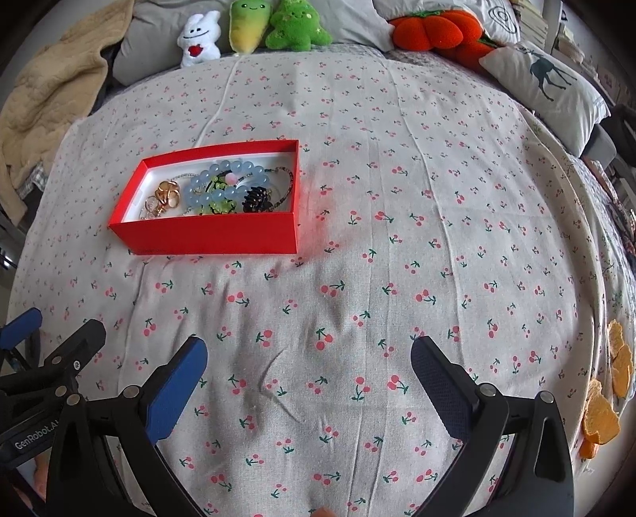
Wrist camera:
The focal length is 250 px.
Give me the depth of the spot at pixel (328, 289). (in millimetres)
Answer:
about 196 millimetres
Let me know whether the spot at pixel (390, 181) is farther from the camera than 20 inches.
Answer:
no
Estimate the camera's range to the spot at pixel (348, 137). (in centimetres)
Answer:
about 27.3 centimetres
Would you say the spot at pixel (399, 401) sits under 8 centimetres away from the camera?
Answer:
no
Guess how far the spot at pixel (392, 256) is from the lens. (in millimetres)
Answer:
about 206 millimetres
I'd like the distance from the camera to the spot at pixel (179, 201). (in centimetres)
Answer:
about 20.4 centimetres
